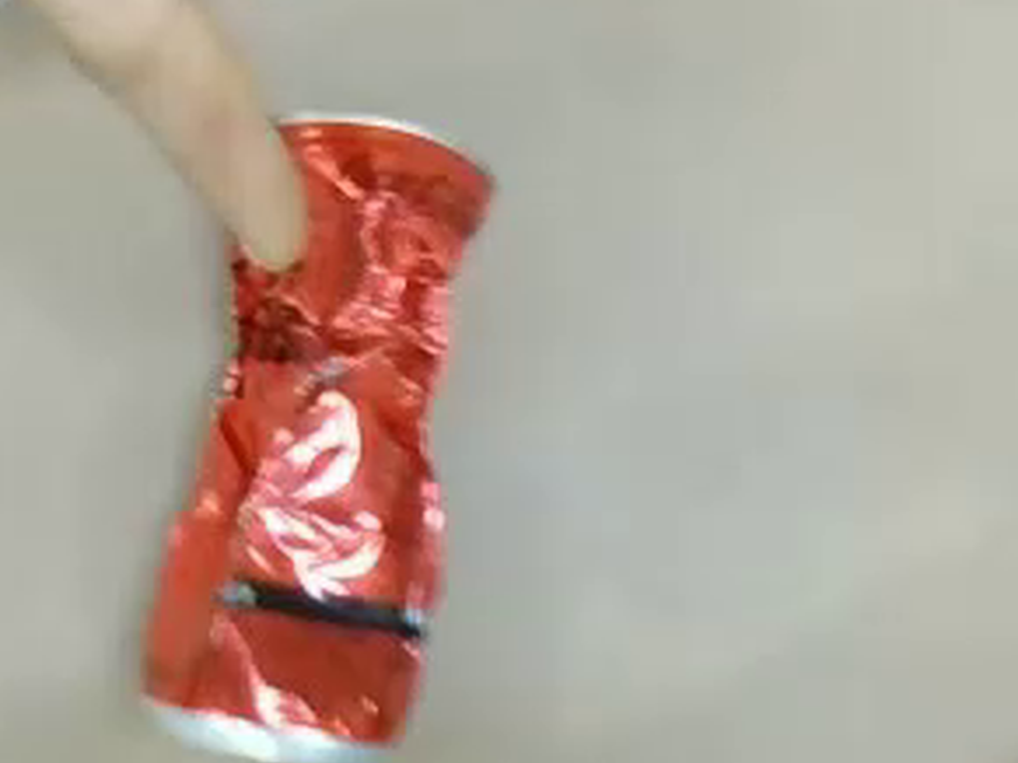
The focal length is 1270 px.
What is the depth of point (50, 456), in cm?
27.4
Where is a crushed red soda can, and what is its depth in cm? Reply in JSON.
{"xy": [320, 484], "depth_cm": 23.4}
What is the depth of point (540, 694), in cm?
28.3
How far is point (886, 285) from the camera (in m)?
0.295
